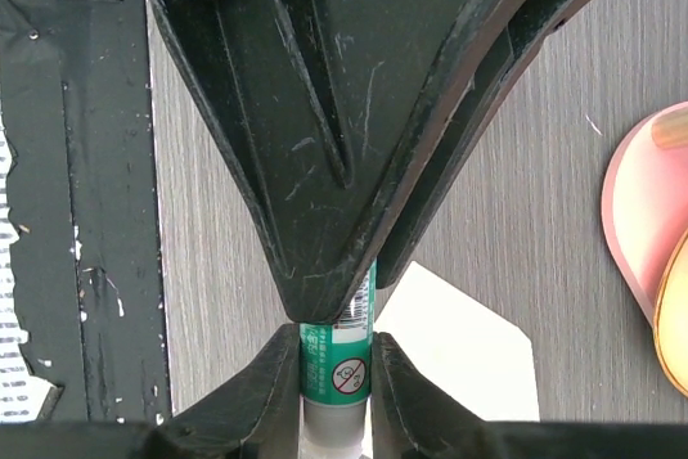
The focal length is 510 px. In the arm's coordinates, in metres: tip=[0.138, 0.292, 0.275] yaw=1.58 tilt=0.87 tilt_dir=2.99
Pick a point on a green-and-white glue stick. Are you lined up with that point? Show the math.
Green-and-white glue stick: pixel (336, 351)
Spot straight below the gripper: (335, 341)
Error right in the picture: about -0.004 m
Error up in the picture: about 0.001 m
Picture right, in the arm's axes = (cos(yaw), sin(yaw)) = (cos(1.58), sin(1.58)) = (-0.009, 1.000)
Picture up, in the arm's axes = (-sin(yaw), cos(yaw)) = (-1.000, -0.009)
Move = error right * picture right + error up * picture up = -0.004 * (-0.009, 1.000) + 0.001 * (-1.000, -0.009) = (-0.001, -0.004) m
New position = tip + move = (0.138, 0.292) + (-0.001, -0.004) = (0.137, 0.288) m
Length of the move = sqrt((-0.001)^2 + (-0.004)^2) = 0.004 m
Lined up (within 0.02 m)? 0.004 < 0.02, so yes
